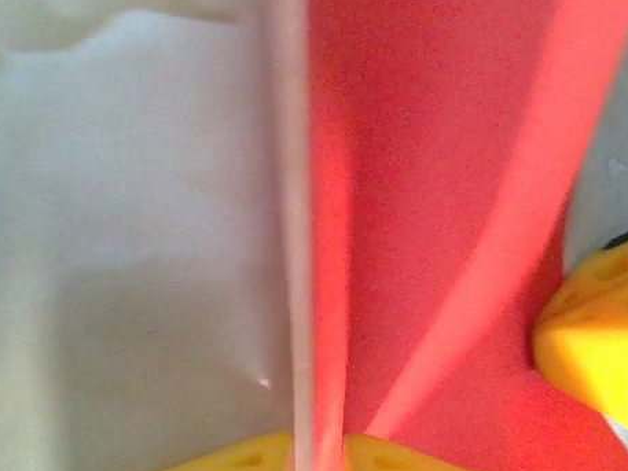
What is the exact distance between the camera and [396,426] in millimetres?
108

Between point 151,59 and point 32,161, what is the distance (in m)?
0.022

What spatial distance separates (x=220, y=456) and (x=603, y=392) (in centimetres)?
9.5

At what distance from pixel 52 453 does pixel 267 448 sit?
30 millimetres

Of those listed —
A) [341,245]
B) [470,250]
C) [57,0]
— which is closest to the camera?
[57,0]

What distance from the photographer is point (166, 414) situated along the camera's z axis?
3.19 inches

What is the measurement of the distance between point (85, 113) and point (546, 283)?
12.2 cm

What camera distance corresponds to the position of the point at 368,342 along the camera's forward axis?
0.342 ft

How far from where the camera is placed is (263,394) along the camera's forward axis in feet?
0.300

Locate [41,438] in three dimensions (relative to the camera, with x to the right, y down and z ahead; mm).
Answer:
(-36, 27, 70)

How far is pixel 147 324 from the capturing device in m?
0.079

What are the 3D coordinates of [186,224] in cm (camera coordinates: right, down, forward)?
(-1.9, -0.2, 8.2)

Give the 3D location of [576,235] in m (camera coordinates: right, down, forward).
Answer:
(0.076, 0.000, 0.156)

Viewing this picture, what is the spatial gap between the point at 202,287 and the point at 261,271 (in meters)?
0.011

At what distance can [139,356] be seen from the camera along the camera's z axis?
0.078 metres

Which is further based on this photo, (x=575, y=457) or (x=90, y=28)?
(x=575, y=457)

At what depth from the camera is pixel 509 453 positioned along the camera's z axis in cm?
13.3

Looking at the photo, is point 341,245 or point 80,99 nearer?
point 80,99

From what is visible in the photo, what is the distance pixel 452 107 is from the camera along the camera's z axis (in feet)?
0.393

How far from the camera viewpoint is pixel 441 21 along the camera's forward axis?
0.383 ft

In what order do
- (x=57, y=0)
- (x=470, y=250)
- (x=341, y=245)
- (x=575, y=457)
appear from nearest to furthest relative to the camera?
(x=57, y=0)
(x=341, y=245)
(x=470, y=250)
(x=575, y=457)

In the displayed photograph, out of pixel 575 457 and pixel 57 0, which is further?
pixel 575 457

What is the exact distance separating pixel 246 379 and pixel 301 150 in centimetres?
4.0
